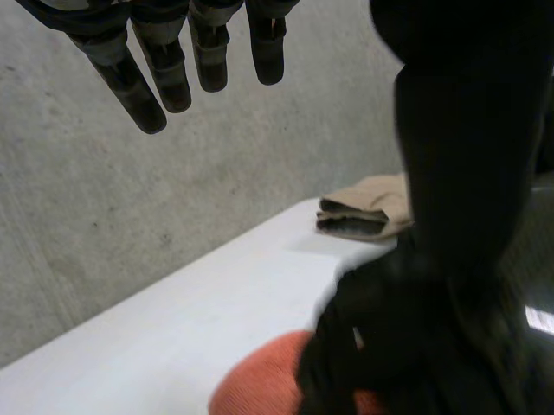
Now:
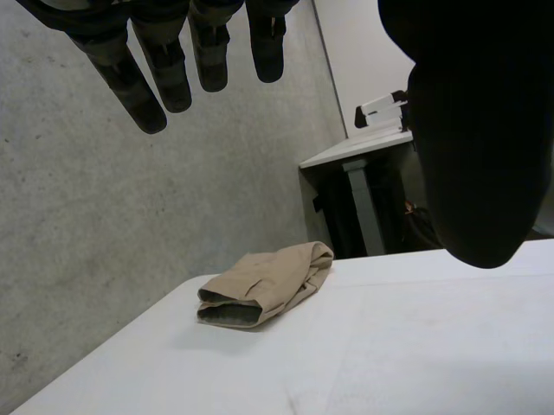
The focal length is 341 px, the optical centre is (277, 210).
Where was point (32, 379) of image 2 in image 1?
[174, 258]
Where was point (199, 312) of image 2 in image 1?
[318, 223]
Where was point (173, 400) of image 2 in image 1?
[294, 288]
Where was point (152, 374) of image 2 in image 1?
[273, 268]
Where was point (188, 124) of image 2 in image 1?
[315, 43]
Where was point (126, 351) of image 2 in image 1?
[248, 249]
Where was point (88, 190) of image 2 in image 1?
[222, 101]
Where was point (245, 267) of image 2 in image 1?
[368, 184]
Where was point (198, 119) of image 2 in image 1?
[325, 38]
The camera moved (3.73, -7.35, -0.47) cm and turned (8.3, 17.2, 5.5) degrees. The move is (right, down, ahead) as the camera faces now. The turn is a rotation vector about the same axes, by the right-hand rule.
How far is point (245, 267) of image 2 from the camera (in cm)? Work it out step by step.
Same point in image 1: (368, 184)
Lens distortion: small
With the camera's turn undone = (368, 184) rotated by (-8.3, -17.2, -5.5) degrees = (263, 230)
Shift in y = 230 - 267 = -37 px
Pixels from centre = 230 - 210 = 20 px
Depth = (focal length * move down - pixels from centre * move ahead) / shift = (341 * (-7.35) - 20 * (-0.47)) / (-37) = (-2506.35 - (-9.4)) / (-37) = -2496.95 / (-37) = 67.5 cm
